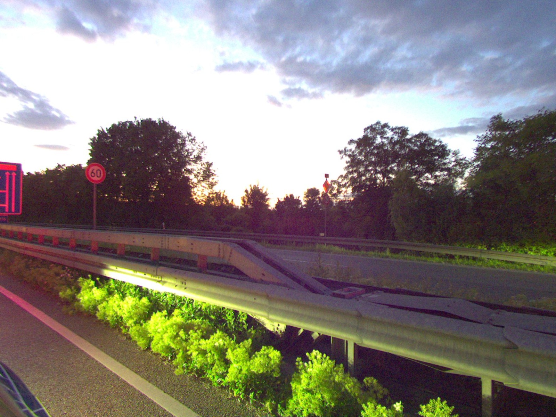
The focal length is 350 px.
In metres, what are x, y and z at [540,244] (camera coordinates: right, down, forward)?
(10.97, 1.44, 14.23)

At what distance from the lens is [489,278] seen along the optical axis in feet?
31.7

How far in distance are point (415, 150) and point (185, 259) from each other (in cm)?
3125

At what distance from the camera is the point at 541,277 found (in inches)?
399

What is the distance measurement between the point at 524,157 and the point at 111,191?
3613 cm

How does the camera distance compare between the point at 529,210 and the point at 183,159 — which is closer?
the point at 529,210

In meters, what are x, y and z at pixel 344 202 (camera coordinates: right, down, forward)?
(6.73, -0.56, 34.82)

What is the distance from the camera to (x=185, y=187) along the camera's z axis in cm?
3433

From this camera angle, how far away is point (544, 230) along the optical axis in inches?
566

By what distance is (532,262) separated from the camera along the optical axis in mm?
11890

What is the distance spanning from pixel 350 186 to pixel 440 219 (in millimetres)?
14375

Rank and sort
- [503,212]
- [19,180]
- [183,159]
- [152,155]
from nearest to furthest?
1. [503,212]
2. [19,180]
3. [152,155]
4. [183,159]

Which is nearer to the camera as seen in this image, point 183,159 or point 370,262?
point 370,262

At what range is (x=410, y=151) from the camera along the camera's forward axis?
112 ft

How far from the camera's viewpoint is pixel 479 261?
43.1 feet

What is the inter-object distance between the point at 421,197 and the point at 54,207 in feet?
205

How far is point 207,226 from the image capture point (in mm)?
46804

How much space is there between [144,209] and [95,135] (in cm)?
926

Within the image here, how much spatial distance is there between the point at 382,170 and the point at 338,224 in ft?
23.4

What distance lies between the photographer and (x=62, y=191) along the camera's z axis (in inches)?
2025

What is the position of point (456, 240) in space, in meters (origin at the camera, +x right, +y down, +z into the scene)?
(8.70, 1.51, 16.73)

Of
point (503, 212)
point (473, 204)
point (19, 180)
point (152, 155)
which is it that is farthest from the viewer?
point (152, 155)
